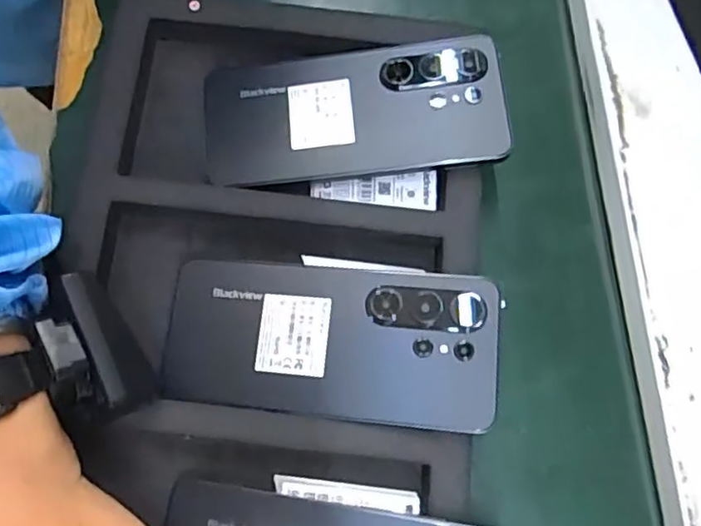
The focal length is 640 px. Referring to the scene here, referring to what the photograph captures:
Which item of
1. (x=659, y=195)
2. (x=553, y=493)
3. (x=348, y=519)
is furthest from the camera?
(x=659, y=195)

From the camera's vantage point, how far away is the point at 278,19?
0.38 meters

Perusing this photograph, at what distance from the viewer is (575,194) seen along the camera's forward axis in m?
0.39

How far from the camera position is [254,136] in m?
0.37

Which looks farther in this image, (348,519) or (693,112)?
(693,112)

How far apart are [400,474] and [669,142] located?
246mm

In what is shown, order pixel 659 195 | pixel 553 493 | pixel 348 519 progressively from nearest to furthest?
1. pixel 348 519
2. pixel 553 493
3. pixel 659 195

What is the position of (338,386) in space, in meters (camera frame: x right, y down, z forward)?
(-0.006, 0.062, 0.322)

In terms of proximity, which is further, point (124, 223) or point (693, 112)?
point (693, 112)

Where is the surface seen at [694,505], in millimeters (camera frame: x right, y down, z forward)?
(170, 120, 327)

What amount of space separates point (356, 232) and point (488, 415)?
4.58 inches

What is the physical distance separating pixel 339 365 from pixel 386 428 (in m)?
0.04

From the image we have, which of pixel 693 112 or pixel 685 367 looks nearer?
pixel 685 367

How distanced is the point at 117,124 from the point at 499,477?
0.28 meters

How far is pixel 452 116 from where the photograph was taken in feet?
1.19

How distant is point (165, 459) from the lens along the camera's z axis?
1.073 ft

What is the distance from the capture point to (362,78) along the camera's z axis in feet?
1.22

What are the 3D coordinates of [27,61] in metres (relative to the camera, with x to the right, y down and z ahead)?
(-0.335, -0.209, 0.654)

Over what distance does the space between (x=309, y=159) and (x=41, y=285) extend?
155 millimetres

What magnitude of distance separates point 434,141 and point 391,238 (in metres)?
0.06

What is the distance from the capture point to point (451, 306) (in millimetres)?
326

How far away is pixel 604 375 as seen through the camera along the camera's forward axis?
0.36 metres

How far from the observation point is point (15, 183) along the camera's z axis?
0.919 feet
